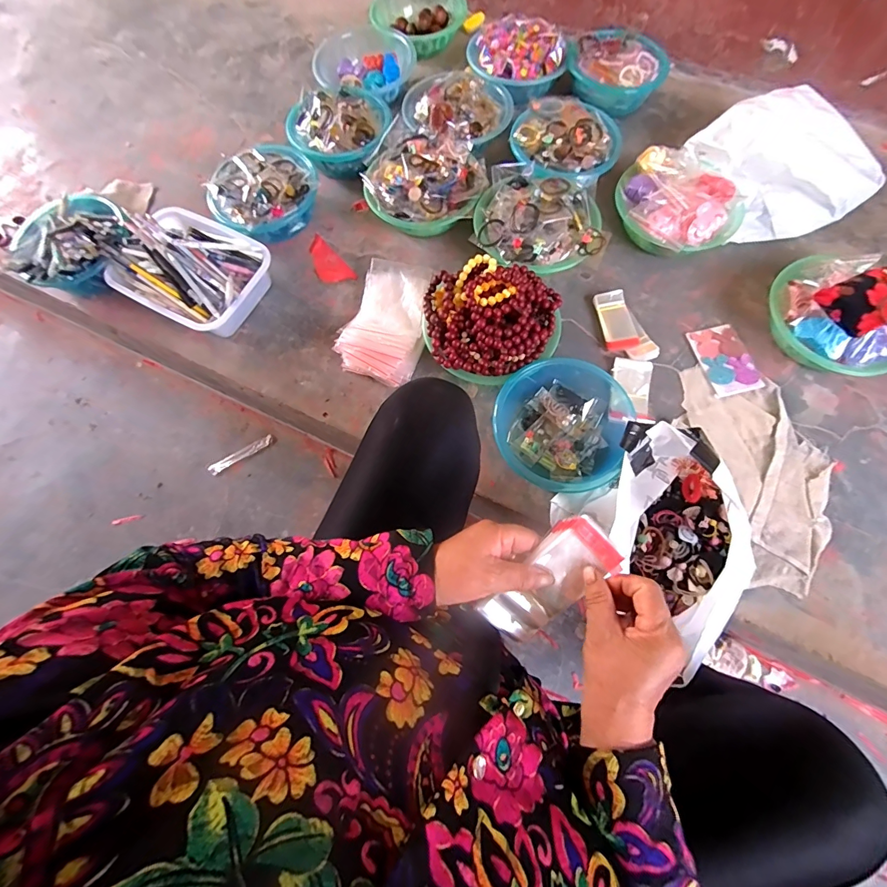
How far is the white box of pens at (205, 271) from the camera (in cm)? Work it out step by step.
Edge pixels: (128, 230), (264, 295)
True span ≈ 29.6 cm
Apparent span = √((264 - 128)² + (295 - 230)²) = 151 px
Focal length ≈ 410 px
Distance from the camera = focal length · true span / apparent span = 410 · 29.6 / 151 = 80.4 cm
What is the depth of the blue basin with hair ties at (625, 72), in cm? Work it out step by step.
Edge pixels: (567, 70), (670, 70)
True span ≈ 23.9 cm
Apparent span = 670 - 567 = 103 px
Distance from the camera = focal length · true span / apparent span = 410 · 23.9 / 103 = 95.1 cm
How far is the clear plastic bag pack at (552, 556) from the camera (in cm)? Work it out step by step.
Edge pixels: (488, 622), (605, 534)
True span ≈ 12.8 cm
Apparent span = √((605 - 488)² + (622 - 534)²) = 146 px
Distance from the camera = focal length · true span / apparent span = 410 · 12.8 / 146 = 35.9 cm
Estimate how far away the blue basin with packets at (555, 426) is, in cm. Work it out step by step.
Edge pixels: (491, 417), (636, 417)
True span ≈ 24.6 cm
Apparent span = 636 - 491 = 145 px
Distance from the camera = focal length · true span / apparent span = 410 · 24.6 / 145 = 69.6 cm
